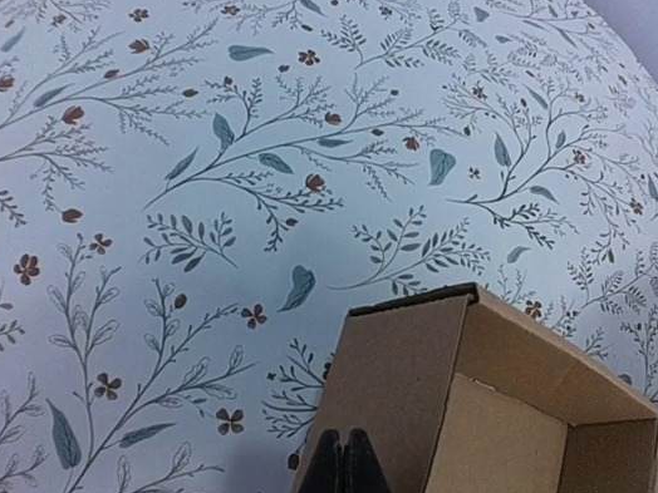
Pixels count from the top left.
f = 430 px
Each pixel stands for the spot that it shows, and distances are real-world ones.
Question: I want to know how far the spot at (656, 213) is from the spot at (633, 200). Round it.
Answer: about 3 centimeters

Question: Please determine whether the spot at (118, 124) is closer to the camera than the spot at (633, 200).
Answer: yes

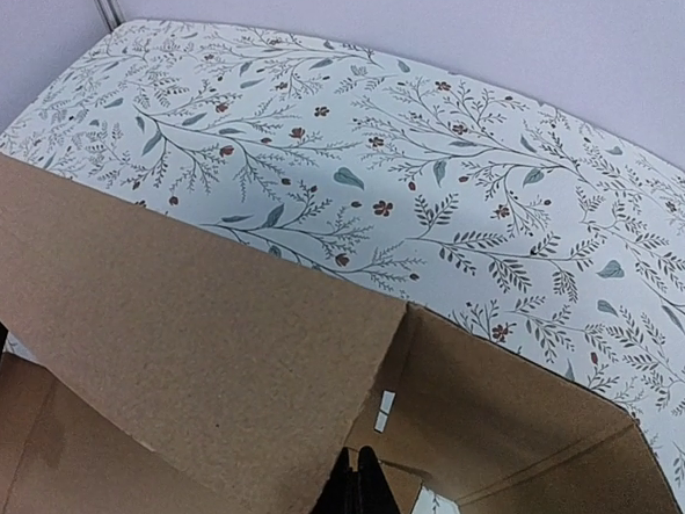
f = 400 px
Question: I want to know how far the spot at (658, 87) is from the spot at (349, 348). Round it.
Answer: about 45 centimeters

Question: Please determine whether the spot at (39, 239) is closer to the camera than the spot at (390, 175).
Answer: yes

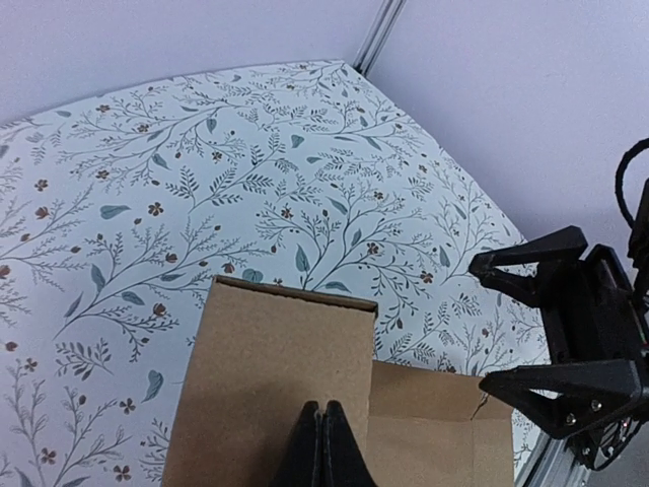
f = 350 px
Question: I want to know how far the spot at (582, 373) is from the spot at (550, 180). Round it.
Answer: about 52 centimeters

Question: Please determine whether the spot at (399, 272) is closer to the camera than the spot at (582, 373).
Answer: no

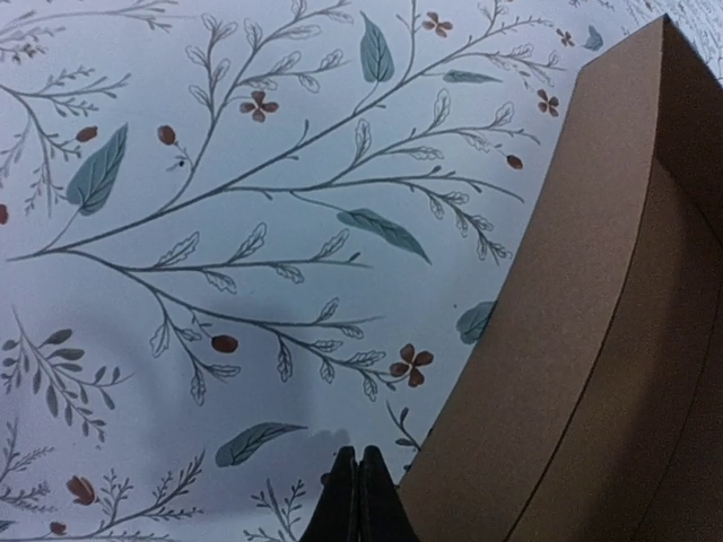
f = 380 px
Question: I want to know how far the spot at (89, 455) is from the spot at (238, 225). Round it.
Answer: about 10 centimeters

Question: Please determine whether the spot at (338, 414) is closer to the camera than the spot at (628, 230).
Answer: no

